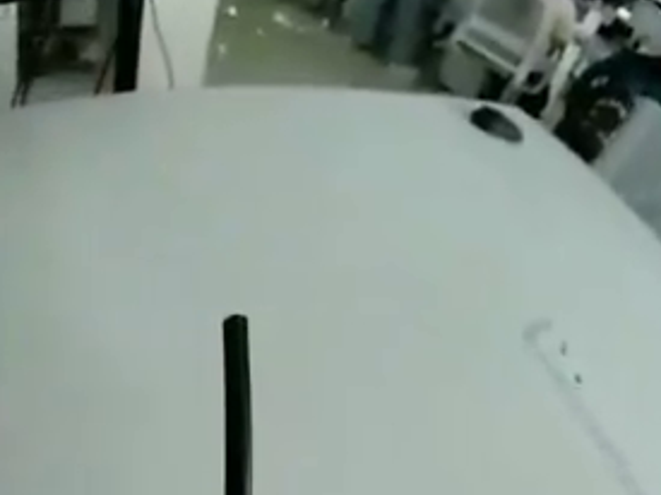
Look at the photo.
### Of the spot at pixel (282, 488) and the spot at pixel (344, 138), which is a longer way from the camera? Tell me briefly.
The farther one is the spot at pixel (344, 138).

### Of the spot at pixel (419, 42) and the spot at pixel (614, 181), which is a longer way from the camera? Tell me briefly.
The farther one is the spot at pixel (419, 42).

### Of the spot at pixel (37, 265) and the spot at pixel (138, 212), which is a longer way from the camera? Tell me briefly.
The farther one is the spot at pixel (138, 212).

### Need depth of the spot at pixel (58, 217) from the camera. Tell me briefly.
The camera is 35.7 centimetres from the spot at pixel (58, 217).

### Could you tell me how far apart the spot at pixel (344, 138) and the spot at pixel (282, 488) really are? Tell me briefly.
The distance is about 44.3 centimetres.

